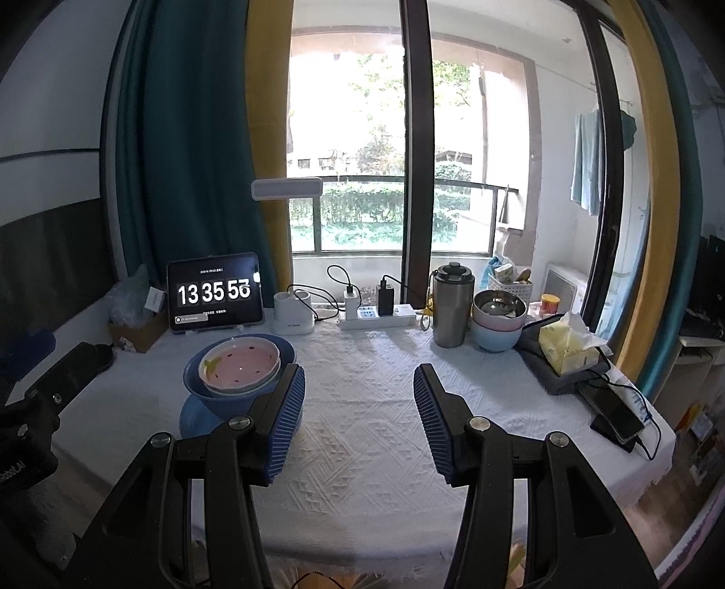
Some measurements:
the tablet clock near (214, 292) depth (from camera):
24.3 inches
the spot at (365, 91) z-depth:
52.2 inches
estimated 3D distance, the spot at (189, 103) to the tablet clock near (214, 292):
19.4 inches
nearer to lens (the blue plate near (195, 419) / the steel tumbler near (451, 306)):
the blue plate
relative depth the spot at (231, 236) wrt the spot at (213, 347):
9.7 inches
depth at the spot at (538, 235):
81.1 inches
